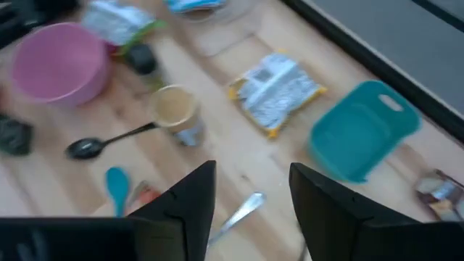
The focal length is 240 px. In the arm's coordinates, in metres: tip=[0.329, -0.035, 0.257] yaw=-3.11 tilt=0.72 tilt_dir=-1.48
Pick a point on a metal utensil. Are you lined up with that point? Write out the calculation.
Metal utensil: pixel (255, 201)
Going straight down, the gripper lands at: (248, 205)
Offset right in the picture ≈ 0.011 m
Offset up in the picture ≈ 0.005 m
Picture right, in the arm's axes = (cos(yaw), sin(yaw)) = (cos(-3.11), sin(-3.11)) = (-1.000, -0.032)
Picture up, in the arm's axes = (-sin(yaw), cos(yaw)) = (0.032, -1.000)
Move = offset right × picture right + offset up × picture up = 0.011 × (-1.000, -0.032) + 0.005 × (0.032, -1.000) = (-0.011, -0.005) m
New position = tip + move = (0.329, -0.035) + (-0.011, -0.005) = (0.318, -0.040) m
Length of the move = √((-0.011)² + (-0.005)²) = 0.012 m
Lined up (within 0.02 m)? 0.012 < 0.02, so yes
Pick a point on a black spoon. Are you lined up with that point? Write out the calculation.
Black spoon: pixel (85, 148)
Going straight down, the gripper lands at: (248, 205)
Offset right in the picture ≈ -0.262 m
Offset up in the picture ≈ 0.085 m
Picture right, in the arm's axes = (cos(yaw), sin(yaw)) = (cos(-3.11), sin(-3.11)) = (-1.000, -0.032)
Picture up, in the arm's axes = (-sin(yaw), cos(yaw)) = (0.032, -1.000)
Move = offset right × picture right + offset up × picture up = -0.262 × (-1.000, -0.032) + 0.085 × (0.032, -1.000) = (0.265, -0.077) m
New position = tip + move = (0.329, -0.035) + (0.265, -0.077) = (0.594, -0.112) m
Length of the move = √(0.265² + (-0.077)²) = 0.276 m
Lined up (within 0.02 m)? 0.276 ≥ 0.02, so no
